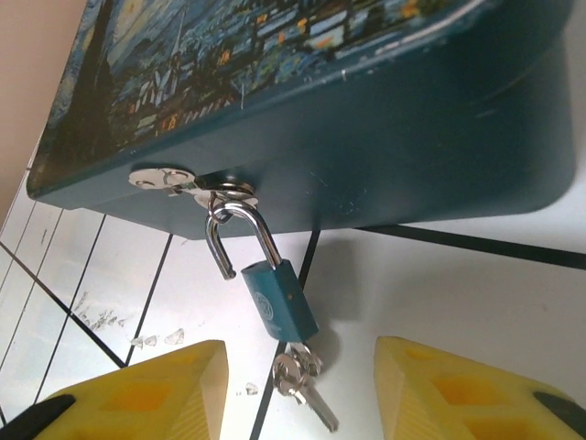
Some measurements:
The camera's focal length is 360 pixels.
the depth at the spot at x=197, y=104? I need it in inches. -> 2.9 inches.
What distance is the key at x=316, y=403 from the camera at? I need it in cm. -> 11.8 centimeters.
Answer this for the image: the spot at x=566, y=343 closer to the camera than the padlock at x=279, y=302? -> Yes.
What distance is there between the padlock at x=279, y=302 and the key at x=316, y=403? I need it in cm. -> 3.8 centimeters.
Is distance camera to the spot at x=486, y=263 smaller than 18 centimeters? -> Yes.
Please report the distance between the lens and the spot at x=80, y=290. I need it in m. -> 0.260 meters.
